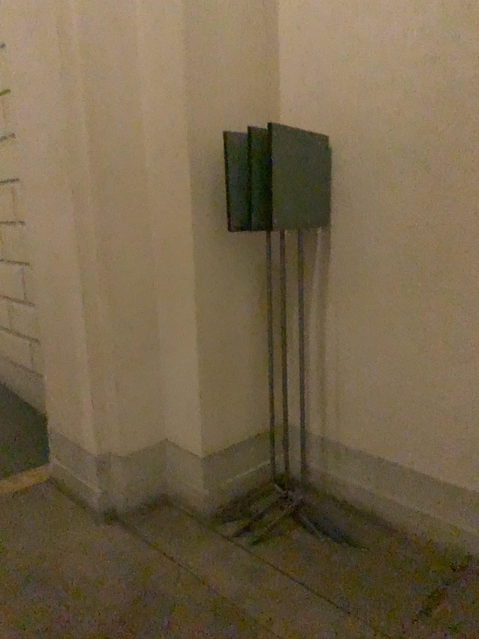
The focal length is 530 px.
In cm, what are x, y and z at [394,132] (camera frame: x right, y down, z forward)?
(64, -74, 218)

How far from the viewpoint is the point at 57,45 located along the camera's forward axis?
89.7 inches

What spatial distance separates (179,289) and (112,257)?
35cm

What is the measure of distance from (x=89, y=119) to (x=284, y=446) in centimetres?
193

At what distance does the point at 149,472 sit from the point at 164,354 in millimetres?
600

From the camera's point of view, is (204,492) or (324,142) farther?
(204,492)

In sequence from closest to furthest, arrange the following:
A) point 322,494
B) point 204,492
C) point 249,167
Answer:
point 249,167 < point 204,492 < point 322,494

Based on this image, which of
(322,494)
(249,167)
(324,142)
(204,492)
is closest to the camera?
(249,167)

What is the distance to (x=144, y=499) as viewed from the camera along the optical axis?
267 centimetres

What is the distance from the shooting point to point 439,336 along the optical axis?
2.18 m

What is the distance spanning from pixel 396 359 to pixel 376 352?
11 cm

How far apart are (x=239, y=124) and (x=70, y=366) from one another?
4.77ft

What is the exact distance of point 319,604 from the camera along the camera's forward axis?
2.00 metres

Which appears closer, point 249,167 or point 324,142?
point 249,167

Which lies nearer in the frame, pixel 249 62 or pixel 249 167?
pixel 249 167

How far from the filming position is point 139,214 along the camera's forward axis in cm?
246

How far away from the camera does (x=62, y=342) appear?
8.86 ft

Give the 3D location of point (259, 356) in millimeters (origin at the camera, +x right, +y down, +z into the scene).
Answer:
(110, 232, 2754)

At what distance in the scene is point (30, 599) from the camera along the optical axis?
2.07m

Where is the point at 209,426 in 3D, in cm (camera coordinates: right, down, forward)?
(-14, 56, 258)

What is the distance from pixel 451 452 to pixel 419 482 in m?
0.23

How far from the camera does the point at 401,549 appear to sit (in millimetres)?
2305

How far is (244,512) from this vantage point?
2.61m
